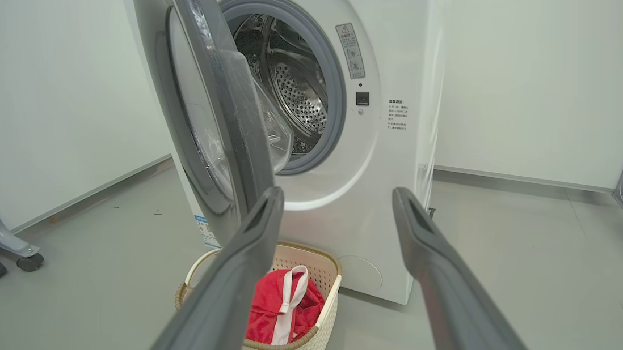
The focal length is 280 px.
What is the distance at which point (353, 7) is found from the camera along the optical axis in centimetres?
39.7

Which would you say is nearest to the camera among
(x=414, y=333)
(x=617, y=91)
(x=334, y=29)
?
(x=334, y=29)

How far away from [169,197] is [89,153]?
328 mm

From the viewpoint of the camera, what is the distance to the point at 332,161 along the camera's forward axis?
52.9 centimetres

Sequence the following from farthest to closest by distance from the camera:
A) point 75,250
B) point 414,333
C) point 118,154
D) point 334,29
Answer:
1. point 118,154
2. point 75,250
3. point 414,333
4. point 334,29

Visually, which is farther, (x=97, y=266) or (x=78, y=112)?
(x=78, y=112)

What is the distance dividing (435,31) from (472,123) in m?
0.679

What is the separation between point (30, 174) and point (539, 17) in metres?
1.665

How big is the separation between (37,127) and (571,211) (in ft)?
5.866

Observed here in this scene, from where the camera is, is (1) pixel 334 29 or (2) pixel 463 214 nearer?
(1) pixel 334 29

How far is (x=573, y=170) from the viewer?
872mm

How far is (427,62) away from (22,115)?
1.210 m

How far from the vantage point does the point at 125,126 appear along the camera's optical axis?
1197 millimetres

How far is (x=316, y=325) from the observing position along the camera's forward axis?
0.434 meters

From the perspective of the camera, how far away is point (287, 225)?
61.2cm

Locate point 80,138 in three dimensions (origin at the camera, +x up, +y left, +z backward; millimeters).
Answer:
(134, 852, -1062)

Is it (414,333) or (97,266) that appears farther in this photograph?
(97,266)

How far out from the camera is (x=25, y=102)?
36.35 inches

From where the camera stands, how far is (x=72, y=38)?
1.024 metres

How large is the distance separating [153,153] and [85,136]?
266 mm

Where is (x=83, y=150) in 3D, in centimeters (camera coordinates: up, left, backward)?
(8.9, 84.8, -107.2)

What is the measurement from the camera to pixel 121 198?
4.218 feet

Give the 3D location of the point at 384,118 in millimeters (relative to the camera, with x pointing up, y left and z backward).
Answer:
(87, -113, -435)
